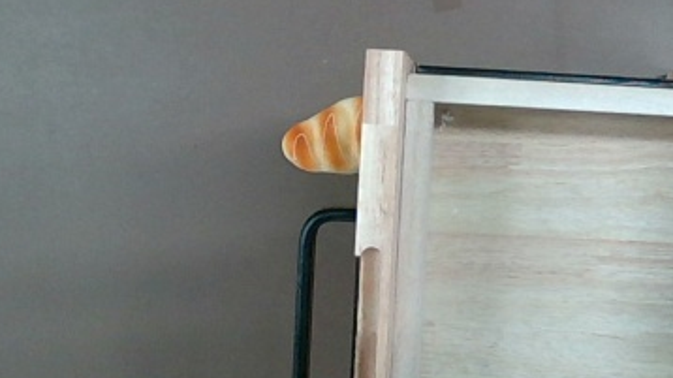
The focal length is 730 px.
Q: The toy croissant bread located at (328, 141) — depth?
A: 59.5 cm
